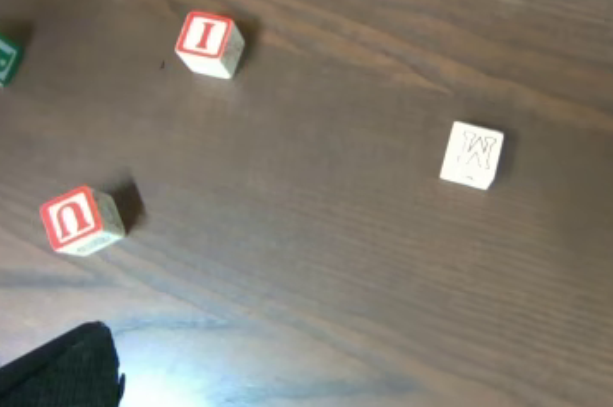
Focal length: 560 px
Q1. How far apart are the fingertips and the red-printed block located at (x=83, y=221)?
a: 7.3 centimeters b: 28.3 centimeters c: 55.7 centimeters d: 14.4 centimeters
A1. b

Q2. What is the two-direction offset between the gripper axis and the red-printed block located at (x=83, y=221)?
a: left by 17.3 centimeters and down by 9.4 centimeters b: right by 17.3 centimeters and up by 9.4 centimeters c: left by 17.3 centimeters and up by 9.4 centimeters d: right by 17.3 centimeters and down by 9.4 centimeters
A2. a

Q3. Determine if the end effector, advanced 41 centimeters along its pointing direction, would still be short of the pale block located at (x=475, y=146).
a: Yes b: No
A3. b

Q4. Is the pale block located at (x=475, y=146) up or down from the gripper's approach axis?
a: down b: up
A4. a

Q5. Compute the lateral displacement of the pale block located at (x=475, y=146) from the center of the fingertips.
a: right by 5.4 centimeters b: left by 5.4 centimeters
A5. a

